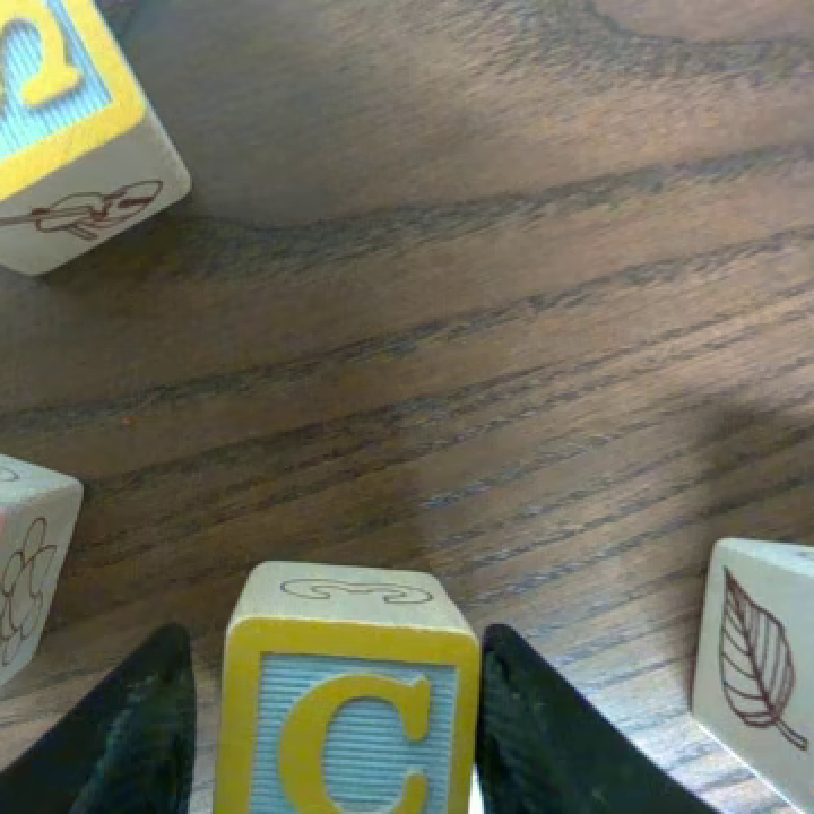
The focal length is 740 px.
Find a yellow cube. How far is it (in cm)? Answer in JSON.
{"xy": [353, 652], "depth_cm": 8.2}
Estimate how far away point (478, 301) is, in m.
0.115
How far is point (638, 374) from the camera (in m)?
0.115
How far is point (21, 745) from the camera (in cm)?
11.4
